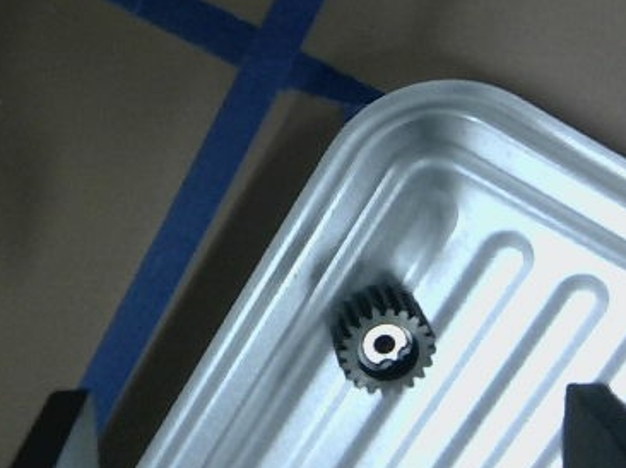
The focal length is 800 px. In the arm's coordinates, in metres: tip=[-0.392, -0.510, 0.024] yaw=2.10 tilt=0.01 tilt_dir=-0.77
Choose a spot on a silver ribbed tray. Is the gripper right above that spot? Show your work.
Silver ribbed tray: at (556, 265)
Going straight down, the gripper lands at: (317, 358)
Gap right in the image ≈ 0.053 m
Gap up in the image ≈ 0.022 m
Image right, in the arm's axes = (cos(yaw), sin(yaw)) = (cos(2.10), sin(2.10)) = (-0.505, 0.863)
Image up, in the arm's axes = (-sin(yaw), cos(yaw)) = (-0.863, -0.505)
Move = gap right × image right + gap up × image up = 0.053 × (-0.505, 0.863) + 0.022 × (-0.863, -0.505) = (-0.046, 0.035) m
New position = tip + move = (-0.392, -0.510) + (-0.046, 0.035) = (-0.438, -0.475) m
Length of the move = √((-0.046)² + 0.035²) = 0.058 m
Lined up (within 0.02 m)? 0.058 ≥ 0.02, so no
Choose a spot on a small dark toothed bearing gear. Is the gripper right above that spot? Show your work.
Small dark toothed bearing gear: at (385, 344)
Going straight down, the gripper lands at: (317, 358)
Gap right in the image ≈ 0.014 m
Gap up in the image ≈ 0.007 m
Image right, in the arm's axes = (cos(yaw), sin(yaw)) = (cos(2.10), sin(2.10)) = (-0.505, 0.863)
Image up, in the arm's axes = (-sin(yaw), cos(yaw)) = (-0.863, -0.505)
Move = gap right × image right + gap up × image up = 0.014 × (-0.505, 0.863) + 0.007 × (-0.863, -0.505) = (-0.013, 0.009) m
New position = tip + move = (-0.392, -0.510) + (-0.013, 0.009) = (-0.405, -0.501) m
Length of the move = √((-0.013)² + 0.009²) = 0.016 m
Lined up (within 0.02 m)? 0.016 < 0.02, so yes
